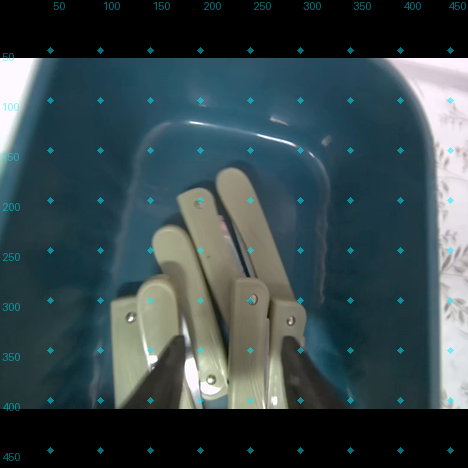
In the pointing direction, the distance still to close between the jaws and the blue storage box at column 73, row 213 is 0.8 in.
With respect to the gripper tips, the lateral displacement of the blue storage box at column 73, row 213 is 2.8 in to the left.
